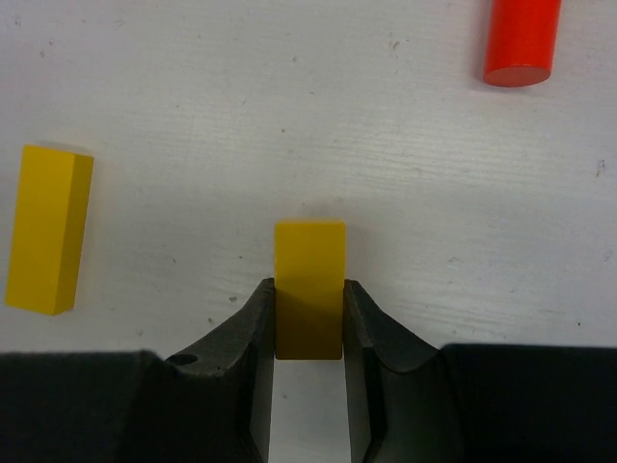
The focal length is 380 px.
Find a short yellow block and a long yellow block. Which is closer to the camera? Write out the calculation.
Short yellow block: at (308, 265), depth ≈ 13.1 cm
Long yellow block: at (48, 230), depth ≈ 16.4 cm
Depths: 13.1 < 16.4
Answer: short yellow block
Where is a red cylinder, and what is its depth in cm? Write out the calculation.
Pixel: (522, 39)
Edge pixels: (488, 38), (555, 46)
Apparent span = √((555 − 488)² + (46 − 38)²) = 67 px
True span ≈ 2.3 cm
Depth = focal length × true span ÷ apparent span = 380 × 2.3 ÷ 67 = 13.0 cm
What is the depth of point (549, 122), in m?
0.155
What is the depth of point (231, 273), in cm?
17.3
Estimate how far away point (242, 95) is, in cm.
16.2
